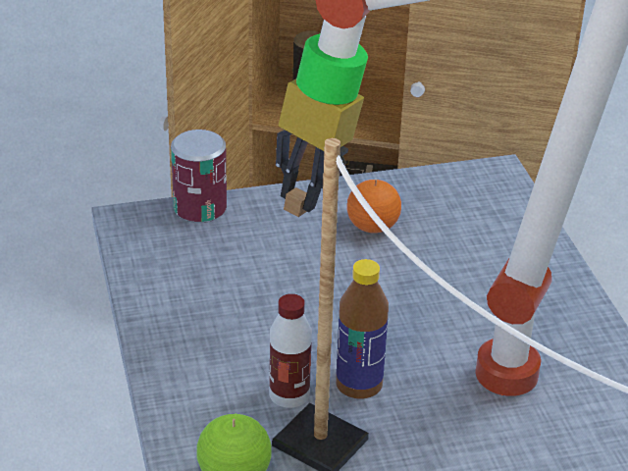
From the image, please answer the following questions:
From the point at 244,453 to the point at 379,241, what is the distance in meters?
0.49

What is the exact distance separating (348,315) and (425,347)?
0.595ft

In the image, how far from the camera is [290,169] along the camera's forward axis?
1.66 meters

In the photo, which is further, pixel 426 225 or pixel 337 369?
pixel 426 225

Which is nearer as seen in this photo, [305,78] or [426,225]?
[305,78]

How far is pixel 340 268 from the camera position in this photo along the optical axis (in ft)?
6.07

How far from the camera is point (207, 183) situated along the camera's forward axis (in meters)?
1.88

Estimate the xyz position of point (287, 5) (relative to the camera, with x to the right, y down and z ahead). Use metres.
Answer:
(-0.055, -0.482, 2.925)

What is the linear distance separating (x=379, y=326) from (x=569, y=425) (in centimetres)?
25.5

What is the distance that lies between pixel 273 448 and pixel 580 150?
0.48 metres

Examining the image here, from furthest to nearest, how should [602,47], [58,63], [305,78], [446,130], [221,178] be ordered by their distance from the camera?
1. [58,63]
2. [446,130]
3. [221,178]
4. [305,78]
5. [602,47]

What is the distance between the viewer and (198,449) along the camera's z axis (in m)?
1.51

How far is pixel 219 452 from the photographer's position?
1.49 meters

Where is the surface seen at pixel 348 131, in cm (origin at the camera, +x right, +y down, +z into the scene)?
(4.0, -12.0, 161.4)

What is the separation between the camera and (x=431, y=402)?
165.0 centimetres

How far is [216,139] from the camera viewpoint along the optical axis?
74.32 inches

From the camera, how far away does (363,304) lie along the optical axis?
157.4 cm

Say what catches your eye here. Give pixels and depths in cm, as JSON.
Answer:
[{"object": "bottle", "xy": [362, 334], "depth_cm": 159.1}]
